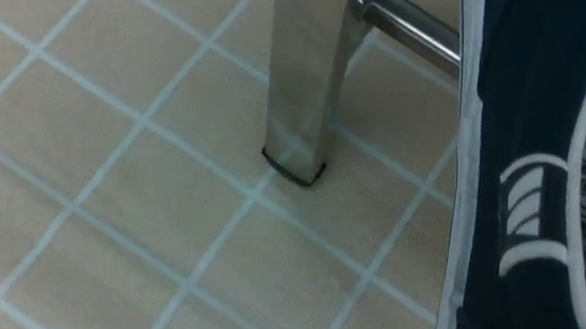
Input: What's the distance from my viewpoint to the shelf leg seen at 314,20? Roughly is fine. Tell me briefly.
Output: 212mm, roughly.
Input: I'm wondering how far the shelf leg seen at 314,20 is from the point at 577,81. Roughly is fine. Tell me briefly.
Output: It's about 73mm.
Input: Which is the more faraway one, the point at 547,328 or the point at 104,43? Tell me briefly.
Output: The point at 104,43 is deeper.
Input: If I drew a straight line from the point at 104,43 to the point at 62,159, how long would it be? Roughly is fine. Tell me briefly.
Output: approx 49mm
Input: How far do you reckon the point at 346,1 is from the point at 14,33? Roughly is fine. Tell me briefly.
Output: That's roughly 156mm.
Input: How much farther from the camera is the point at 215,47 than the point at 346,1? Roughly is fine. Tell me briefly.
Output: Around 111mm deeper.
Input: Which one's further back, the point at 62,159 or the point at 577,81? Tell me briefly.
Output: The point at 62,159 sits farther back.
